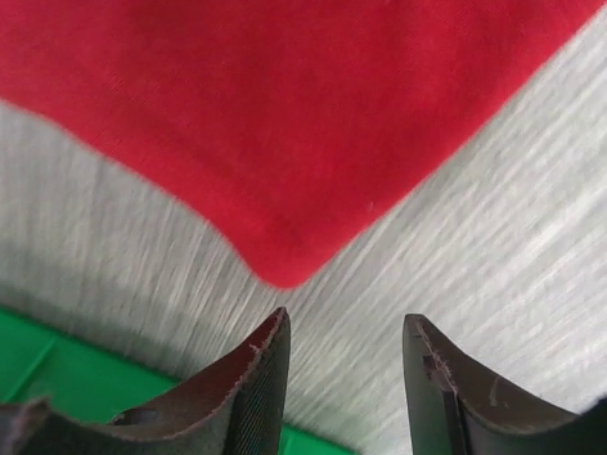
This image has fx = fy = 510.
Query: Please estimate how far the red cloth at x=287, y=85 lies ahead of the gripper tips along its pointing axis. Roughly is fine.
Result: 0.04 metres.
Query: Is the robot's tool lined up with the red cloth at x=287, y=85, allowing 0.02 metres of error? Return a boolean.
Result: False
